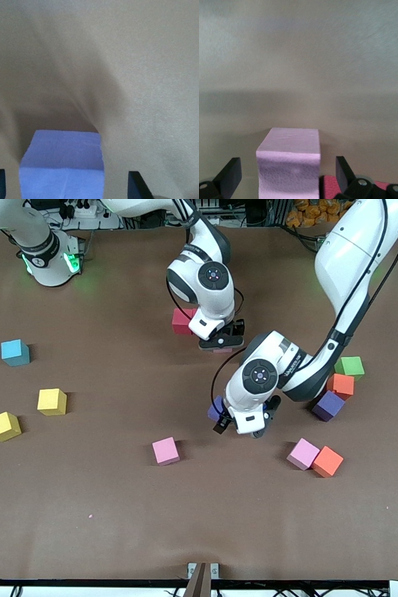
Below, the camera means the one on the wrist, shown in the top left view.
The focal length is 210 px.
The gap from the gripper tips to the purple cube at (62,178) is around 1 inch.
